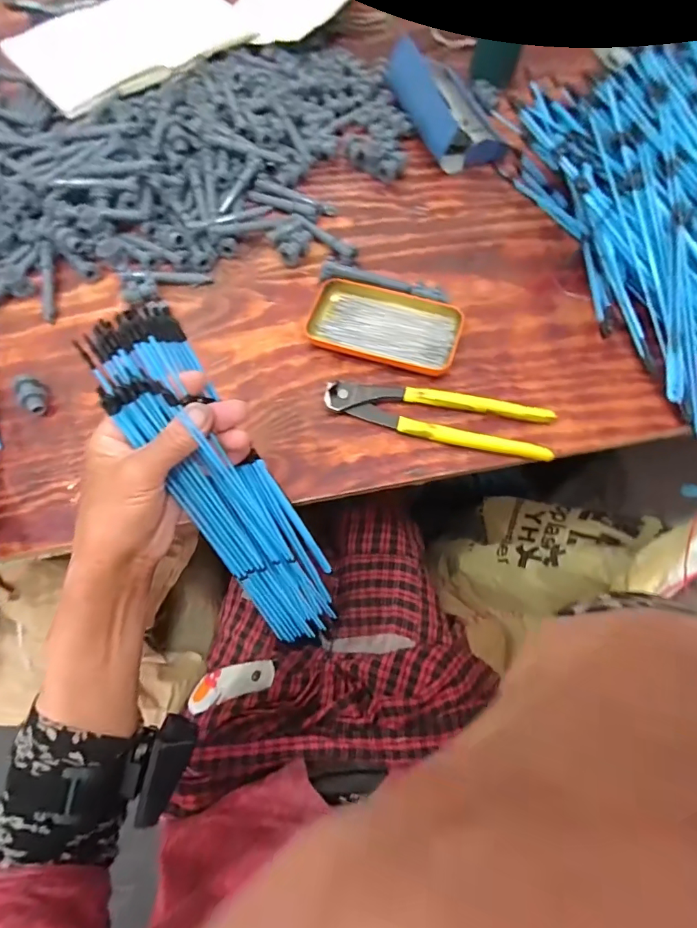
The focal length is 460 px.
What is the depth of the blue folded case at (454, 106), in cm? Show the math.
Opposite edges: (398, 41), (482, 166)
Physical size parallel to the image plane ≈ 17.6 cm
Size in the image = √((482 - 398)² + (166 - 41)²) = 151 px
Depth = focal length × physical size / size in the image = 460 × 17.6 / 151 = 53.6 cm
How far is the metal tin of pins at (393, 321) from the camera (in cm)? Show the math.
Opposite edges: (312, 308), (457, 345)
Physical size parallel to the image plane ≈ 14.3 cm
Size in the image = √((457 - 312)² + (345 - 308)²) = 150 px
Depth = focal length × physical size / size in the image = 460 × 14.3 / 150 = 43.9 cm
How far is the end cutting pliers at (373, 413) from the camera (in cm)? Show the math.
Opposite edges: (326, 407), (551, 451)
Physical size parallel to the image plane ≈ 20.5 cm
Size in the image = √((551 - 326)² + (451 - 407)²) = 229 px
Depth = focal length × physical size / size in the image = 460 × 20.5 / 229 = 41.2 cm
